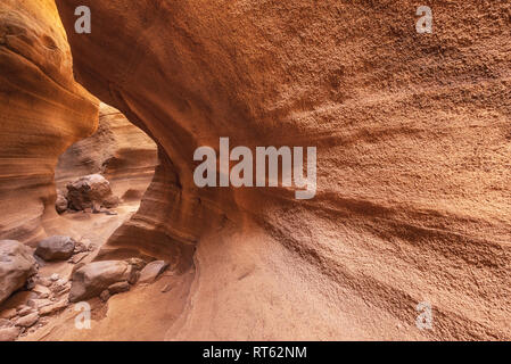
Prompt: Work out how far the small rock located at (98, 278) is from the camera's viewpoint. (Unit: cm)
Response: About 201.5 centimeters from the camera.

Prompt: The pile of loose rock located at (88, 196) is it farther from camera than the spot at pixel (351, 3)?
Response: yes

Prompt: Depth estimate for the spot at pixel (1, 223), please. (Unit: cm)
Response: Depth: 298.7 centimeters.

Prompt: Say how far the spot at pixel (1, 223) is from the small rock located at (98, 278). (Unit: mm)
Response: About 1933 millimeters apart.

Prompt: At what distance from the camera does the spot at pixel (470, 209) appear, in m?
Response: The camera is 1.234 meters from the spot at pixel (470, 209).

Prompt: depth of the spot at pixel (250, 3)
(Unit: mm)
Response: Approximately 1476 millimeters.

